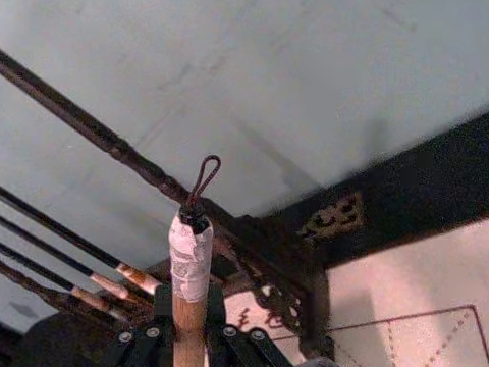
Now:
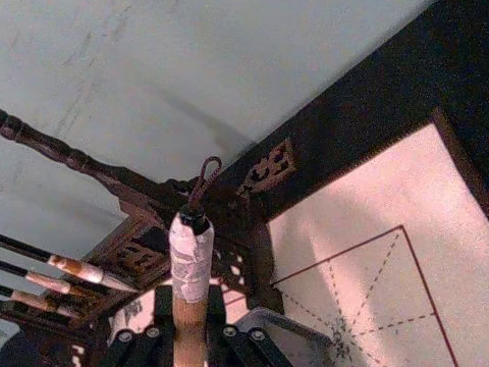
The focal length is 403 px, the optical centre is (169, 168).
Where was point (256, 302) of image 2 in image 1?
[309, 346]
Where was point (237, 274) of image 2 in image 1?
[295, 316]
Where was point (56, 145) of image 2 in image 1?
[154, 170]
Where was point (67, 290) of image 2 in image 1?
[124, 295]
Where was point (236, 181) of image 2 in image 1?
[299, 222]
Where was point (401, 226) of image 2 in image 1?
[472, 307]
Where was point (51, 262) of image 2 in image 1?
[119, 269]
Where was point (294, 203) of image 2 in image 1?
[358, 257]
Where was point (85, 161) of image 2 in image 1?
[176, 188]
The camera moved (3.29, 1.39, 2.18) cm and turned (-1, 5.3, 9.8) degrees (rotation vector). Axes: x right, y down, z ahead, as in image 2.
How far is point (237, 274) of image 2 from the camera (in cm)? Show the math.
In image 1: (295, 316)
Lens distortion: small
Without the rotation = (295, 316) rotated by (1, -5.3, -9.8) degrees = (276, 285)
Parallax in x = 276 - 237 = 39 px
Pixels from centre = 276 - 169 = 107 px
Depth = (focal length × move right - pixels from centre × move ahead) / parallax = (403 × 3.29 - 107 × 2.18) / 39 = (1325.87 - 233.26) / 39 = 1092.61 / 39 = 28.0 cm
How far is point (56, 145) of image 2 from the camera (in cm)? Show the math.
In image 1: (154, 170)
Lens distortion: small
Without the rotation = (154, 170) rotated by (1, -5.3, -9.8) degrees = (117, 169)
Parallax in x = 117 - 56 = 61 px
Pixels from centre = 117 - 169 = -52 px
Depth = (focal length × move right - pixels from centre × move ahead) / parallax = (403 × 3.29 - (-52) × 2.18) / 61 = (1325.87 - (-113.36)) / 61 = 1439.23 / 61 = 23.6 cm
